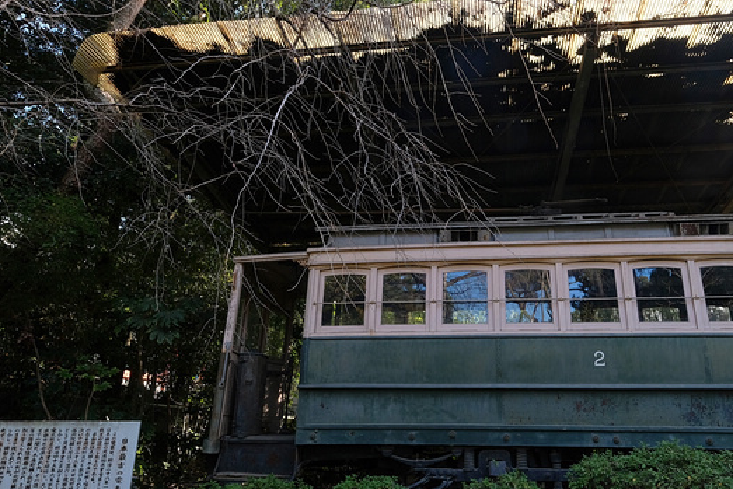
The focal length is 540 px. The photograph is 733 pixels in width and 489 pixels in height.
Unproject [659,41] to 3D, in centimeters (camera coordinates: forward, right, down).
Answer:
(534, 304, -210)

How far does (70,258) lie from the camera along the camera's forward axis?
638cm

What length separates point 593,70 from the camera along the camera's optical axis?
5760mm

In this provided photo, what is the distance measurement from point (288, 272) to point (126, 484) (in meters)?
3.19

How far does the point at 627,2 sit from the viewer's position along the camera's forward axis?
4.86 m

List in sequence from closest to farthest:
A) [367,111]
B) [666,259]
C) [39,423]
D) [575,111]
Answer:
[367,111]
[39,423]
[666,259]
[575,111]

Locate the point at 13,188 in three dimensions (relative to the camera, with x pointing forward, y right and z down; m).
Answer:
(6.04, -3.63, -0.57)

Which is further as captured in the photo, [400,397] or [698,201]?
[698,201]

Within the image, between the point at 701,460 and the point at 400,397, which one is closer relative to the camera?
the point at 701,460

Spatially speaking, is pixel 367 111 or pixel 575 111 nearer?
pixel 367 111

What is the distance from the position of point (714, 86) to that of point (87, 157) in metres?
7.50

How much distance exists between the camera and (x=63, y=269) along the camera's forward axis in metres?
6.33

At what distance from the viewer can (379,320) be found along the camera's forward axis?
547 cm

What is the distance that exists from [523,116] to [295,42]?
4.35 m

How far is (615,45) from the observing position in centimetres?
546

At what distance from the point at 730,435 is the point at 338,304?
390cm

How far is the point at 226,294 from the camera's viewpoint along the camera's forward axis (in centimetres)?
707

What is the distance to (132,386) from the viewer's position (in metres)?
7.71

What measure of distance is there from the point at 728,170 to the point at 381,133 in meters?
7.11

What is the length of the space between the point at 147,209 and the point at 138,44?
123 inches

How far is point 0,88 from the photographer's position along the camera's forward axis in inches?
271

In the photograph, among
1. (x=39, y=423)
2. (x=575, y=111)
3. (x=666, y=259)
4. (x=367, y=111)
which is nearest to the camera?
(x=367, y=111)

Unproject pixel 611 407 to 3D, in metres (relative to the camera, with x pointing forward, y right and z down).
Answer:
(4.75, 2.30, 1.52)
